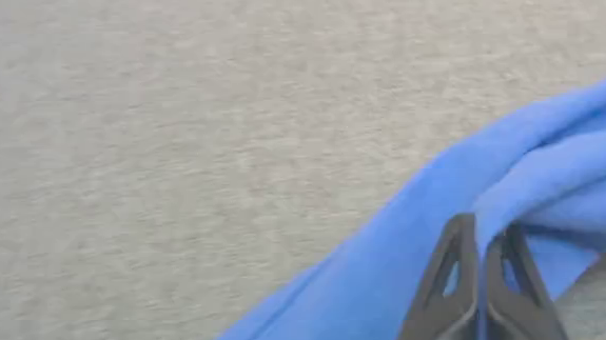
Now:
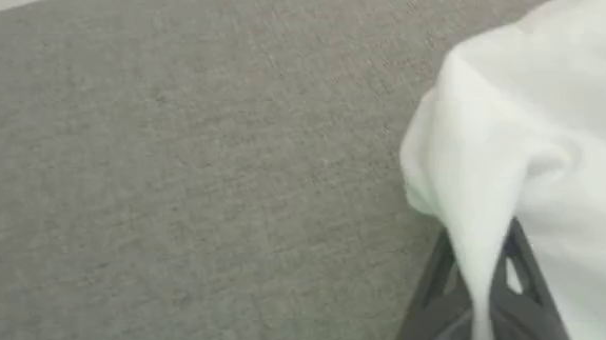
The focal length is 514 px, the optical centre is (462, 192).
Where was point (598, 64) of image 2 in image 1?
out of view
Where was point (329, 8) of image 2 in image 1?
out of view
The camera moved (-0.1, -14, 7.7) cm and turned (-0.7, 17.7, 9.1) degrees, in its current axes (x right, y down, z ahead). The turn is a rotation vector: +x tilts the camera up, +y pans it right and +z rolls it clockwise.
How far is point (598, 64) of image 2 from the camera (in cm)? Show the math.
Same point in image 1: out of view, so can't triangulate
Depth ≈ 14.9 cm
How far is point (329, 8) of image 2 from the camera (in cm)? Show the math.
Same point in image 1: out of view, so can't triangulate
Depth ≈ 19.1 cm
